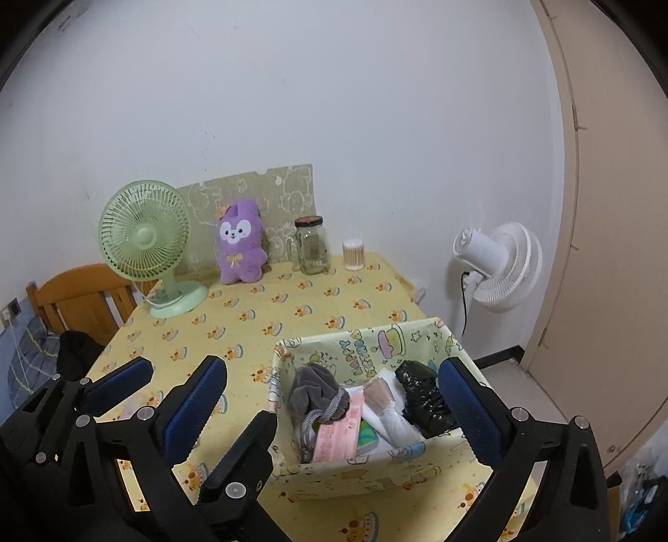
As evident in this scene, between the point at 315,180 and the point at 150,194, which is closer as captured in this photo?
the point at 150,194

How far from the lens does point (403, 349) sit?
0.961 ft

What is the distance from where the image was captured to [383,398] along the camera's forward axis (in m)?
0.23

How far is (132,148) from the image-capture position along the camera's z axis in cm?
52.3

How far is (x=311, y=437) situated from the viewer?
0.732 feet

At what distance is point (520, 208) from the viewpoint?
76.3 centimetres

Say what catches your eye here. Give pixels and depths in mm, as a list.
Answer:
- printed fabric basket [376, 463]: 147 mm
- green desk fan [146, 246]: 414 mm

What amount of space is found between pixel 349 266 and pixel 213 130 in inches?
21.34

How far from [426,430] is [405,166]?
687mm

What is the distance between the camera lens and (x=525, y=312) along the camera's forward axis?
1007 mm

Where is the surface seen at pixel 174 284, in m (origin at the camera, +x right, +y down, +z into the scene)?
(-0.400, -0.004, 0.570)

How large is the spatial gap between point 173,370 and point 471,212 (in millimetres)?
928

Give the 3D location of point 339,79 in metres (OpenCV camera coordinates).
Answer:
(0.020, -0.568, 0.540)

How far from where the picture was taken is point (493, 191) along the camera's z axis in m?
0.73

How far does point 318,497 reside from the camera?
17.4 centimetres

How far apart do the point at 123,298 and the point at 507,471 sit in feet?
3.39

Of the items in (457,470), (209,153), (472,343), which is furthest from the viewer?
(472,343)

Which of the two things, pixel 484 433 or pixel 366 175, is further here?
pixel 366 175
